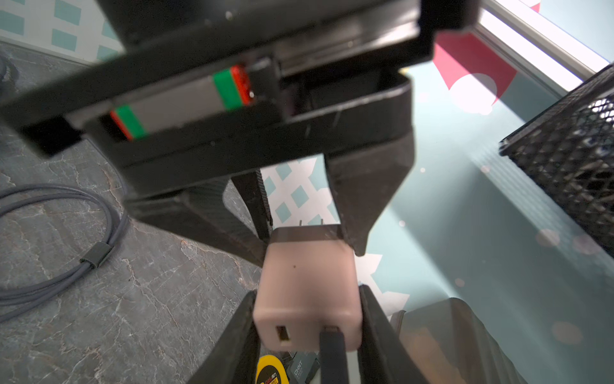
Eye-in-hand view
Q: I'd like to know the width of the pink charger. In cm, please.
A: 3.8
Q: please estimate depth for the yellow tape measure
In cm, please.
A: 25.0
